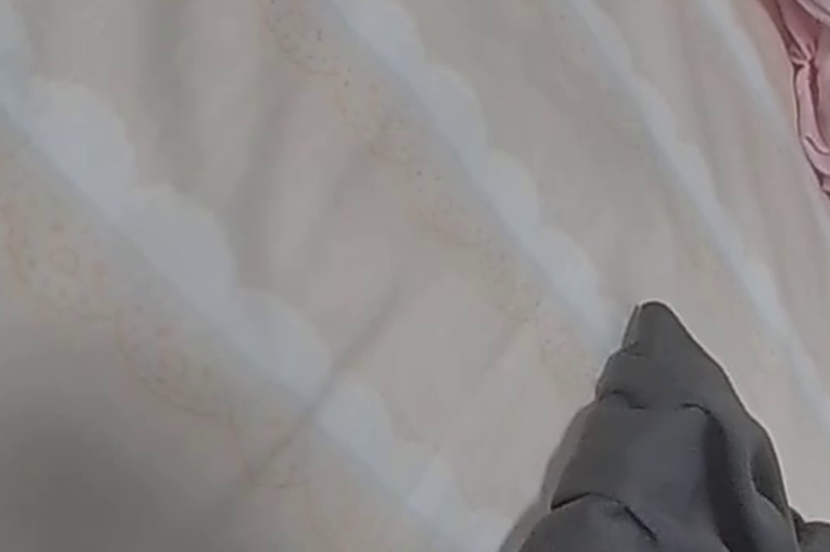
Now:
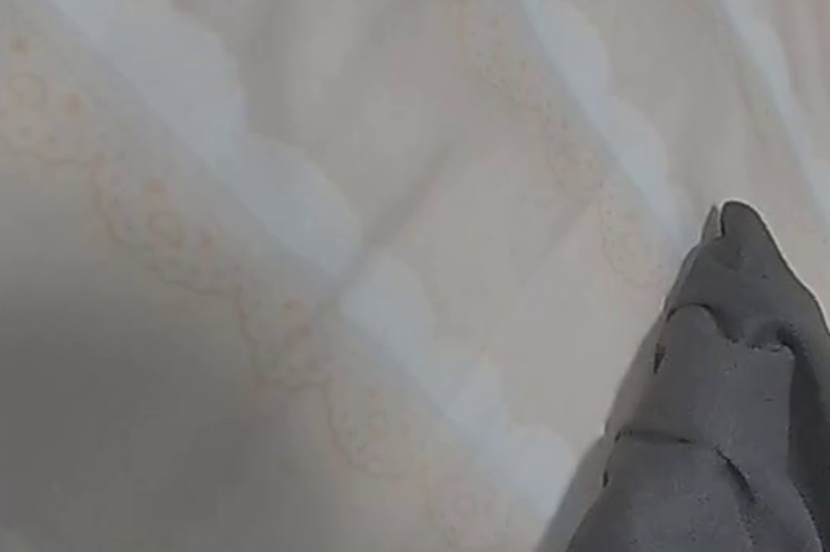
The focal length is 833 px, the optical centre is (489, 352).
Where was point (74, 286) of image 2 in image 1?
[105, 413]
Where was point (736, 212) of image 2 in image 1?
[651, 311]
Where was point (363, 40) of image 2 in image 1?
[327, 204]
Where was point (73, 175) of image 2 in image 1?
[102, 328]
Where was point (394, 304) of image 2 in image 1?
[358, 416]
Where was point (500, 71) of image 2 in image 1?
[443, 217]
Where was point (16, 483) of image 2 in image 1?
out of view
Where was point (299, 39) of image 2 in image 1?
[274, 208]
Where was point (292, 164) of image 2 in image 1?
[272, 309]
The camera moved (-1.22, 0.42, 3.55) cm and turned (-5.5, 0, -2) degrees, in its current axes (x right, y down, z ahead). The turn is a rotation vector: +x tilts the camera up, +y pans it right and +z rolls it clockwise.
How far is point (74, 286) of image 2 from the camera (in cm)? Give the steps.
Same point in image 1: (105, 413)
Lens distortion: too large to triangulate
Depth: about 11.2 cm
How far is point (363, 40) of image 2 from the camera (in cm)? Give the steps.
Same point in image 1: (327, 204)
Lens distortion: too large to triangulate
Depth: about 14.5 cm
